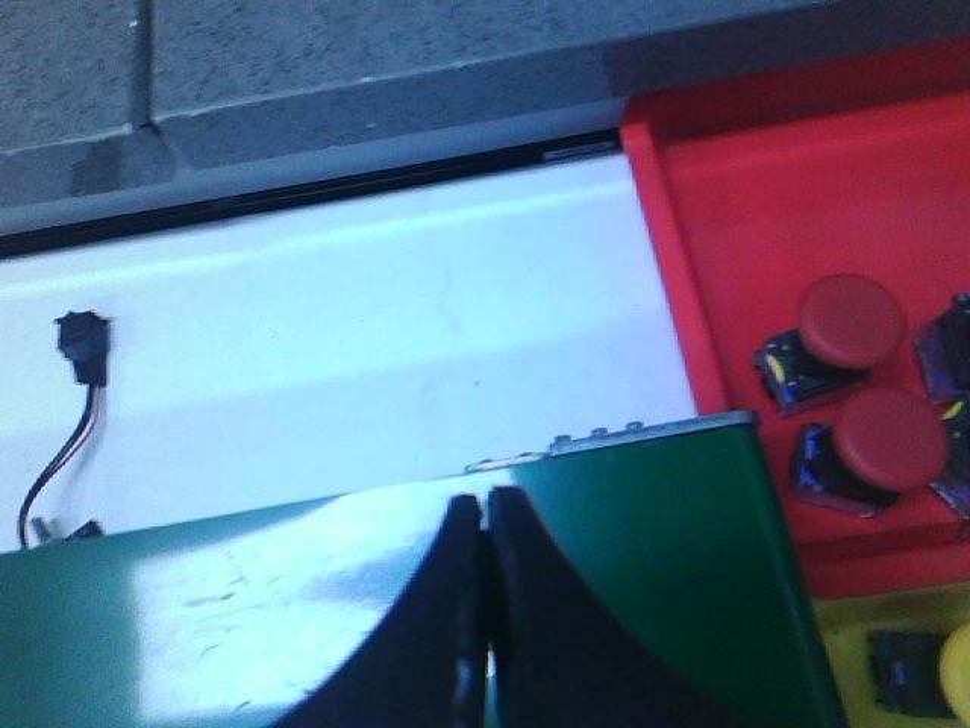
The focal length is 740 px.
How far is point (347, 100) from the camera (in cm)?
32.2
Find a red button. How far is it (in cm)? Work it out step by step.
Position in the image: (851, 319)
Endpoints: (852, 275), (852, 367)
Size in pixels = 367 - 275 = 92 px
Actual size ≈ 3.5 cm
Distance from the camera = focal length * actual size / size in pixels = 740 * 3.5 / 92 = 28.2 cm
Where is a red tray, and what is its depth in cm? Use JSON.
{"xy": [782, 178], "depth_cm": 38.1}
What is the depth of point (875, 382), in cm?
33.8
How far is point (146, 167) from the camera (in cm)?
34.0
